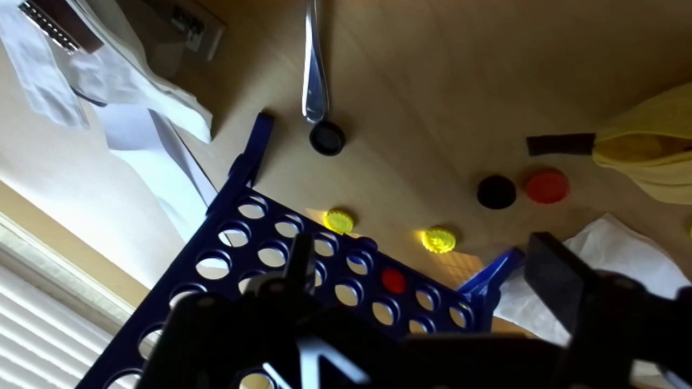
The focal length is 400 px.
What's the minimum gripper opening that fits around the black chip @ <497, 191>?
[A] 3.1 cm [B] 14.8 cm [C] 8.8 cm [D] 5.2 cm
A
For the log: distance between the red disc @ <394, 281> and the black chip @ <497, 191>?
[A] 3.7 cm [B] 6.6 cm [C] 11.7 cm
C
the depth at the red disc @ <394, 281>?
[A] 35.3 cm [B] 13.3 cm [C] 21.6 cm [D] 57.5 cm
A
